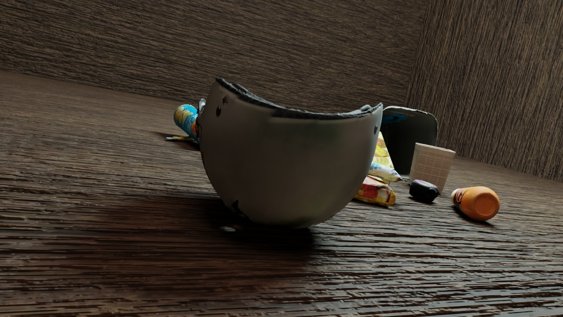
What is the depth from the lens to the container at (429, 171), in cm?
103.5
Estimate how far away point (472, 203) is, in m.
0.792
